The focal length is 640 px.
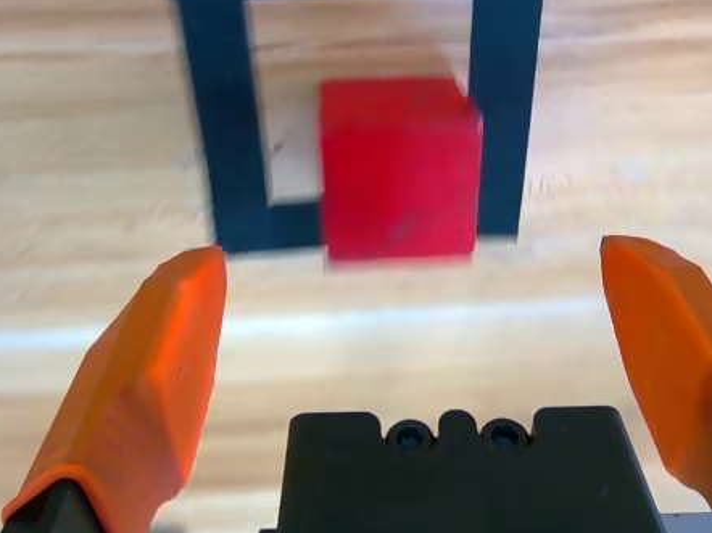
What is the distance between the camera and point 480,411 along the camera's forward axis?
0.260 meters

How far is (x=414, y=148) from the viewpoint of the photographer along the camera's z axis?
154 mm

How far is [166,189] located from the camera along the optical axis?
0.200 m

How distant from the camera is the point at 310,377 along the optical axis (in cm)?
24.6

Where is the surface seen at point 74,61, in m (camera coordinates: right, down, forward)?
(-0.079, -0.058, 0.177)

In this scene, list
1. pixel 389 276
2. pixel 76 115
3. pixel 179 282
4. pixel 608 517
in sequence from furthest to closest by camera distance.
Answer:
pixel 389 276 > pixel 76 115 > pixel 179 282 > pixel 608 517

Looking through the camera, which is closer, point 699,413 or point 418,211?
point 699,413

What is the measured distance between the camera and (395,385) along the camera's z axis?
0.820 ft

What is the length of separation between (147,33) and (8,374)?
0.465 ft

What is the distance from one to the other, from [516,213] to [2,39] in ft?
0.531

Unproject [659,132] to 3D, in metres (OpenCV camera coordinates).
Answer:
(0.097, -0.042, 0.196)

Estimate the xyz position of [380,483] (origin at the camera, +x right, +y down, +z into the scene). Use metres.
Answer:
(0.003, 0.024, 0.072)

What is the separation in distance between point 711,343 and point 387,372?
16.0 centimetres

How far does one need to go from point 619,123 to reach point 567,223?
0.122 feet

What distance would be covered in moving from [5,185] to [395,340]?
5.51 inches

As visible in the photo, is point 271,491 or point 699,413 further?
point 271,491

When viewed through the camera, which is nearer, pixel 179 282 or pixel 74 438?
pixel 74 438

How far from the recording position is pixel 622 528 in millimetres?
65

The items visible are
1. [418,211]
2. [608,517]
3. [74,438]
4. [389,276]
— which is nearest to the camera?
[608,517]

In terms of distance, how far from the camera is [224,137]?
191mm

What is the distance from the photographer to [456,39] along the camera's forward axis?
178mm

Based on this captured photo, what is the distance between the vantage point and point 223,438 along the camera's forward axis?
26.2 cm

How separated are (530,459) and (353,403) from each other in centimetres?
18.5
